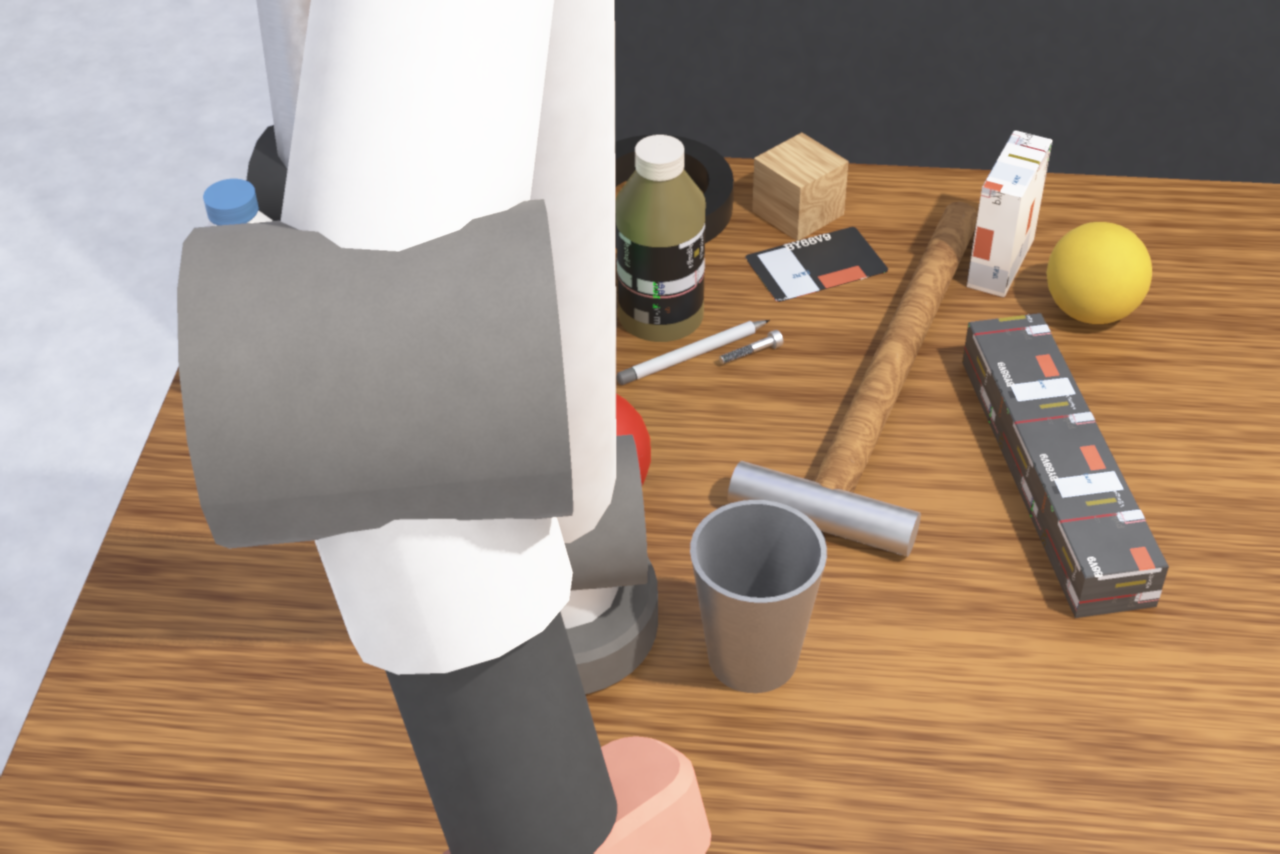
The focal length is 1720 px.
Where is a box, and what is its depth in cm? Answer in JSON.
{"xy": [1063, 468], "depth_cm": 99.6}
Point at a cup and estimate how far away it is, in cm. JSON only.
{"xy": [756, 568], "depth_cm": 93.5}
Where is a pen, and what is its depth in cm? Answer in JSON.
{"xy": [688, 351], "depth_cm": 111.5}
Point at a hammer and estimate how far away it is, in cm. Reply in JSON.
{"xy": [871, 412], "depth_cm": 104.8}
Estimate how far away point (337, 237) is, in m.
0.403
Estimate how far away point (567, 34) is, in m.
0.577
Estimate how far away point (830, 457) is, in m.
1.023
